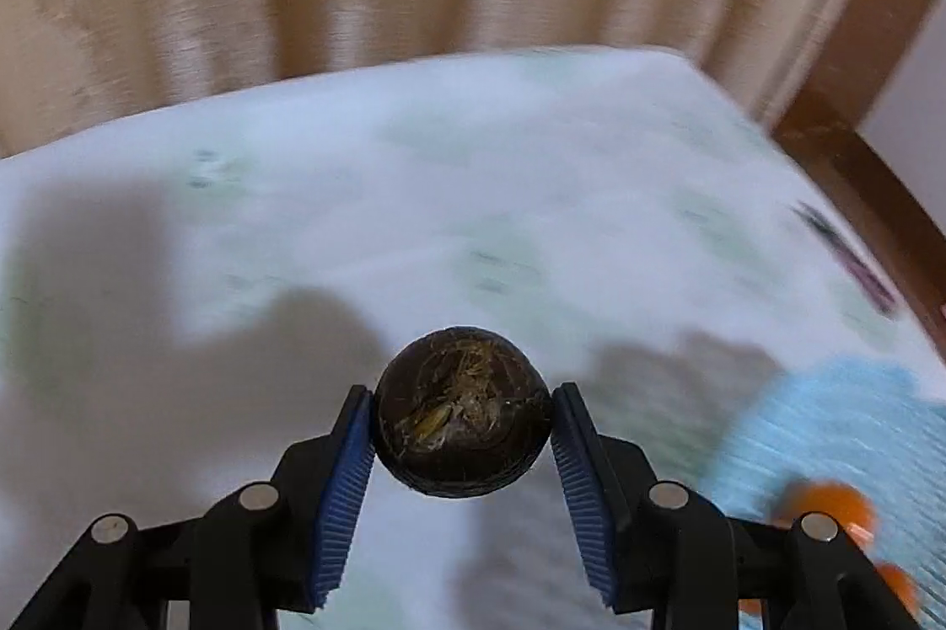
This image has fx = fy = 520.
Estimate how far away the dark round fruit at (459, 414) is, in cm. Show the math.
Physical span ≈ 4.1 cm
Edge pixels: (390, 473), (526, 358)
Span in pixels = √((526 - 390)² + (473 - 358)²) = 178 px
Depth = focal length × physical span / span in pixels = 520 × 4.1 / 178 = 12.0 cm
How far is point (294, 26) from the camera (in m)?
0.444
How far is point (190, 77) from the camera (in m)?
0.370
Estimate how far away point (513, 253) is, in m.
0.239
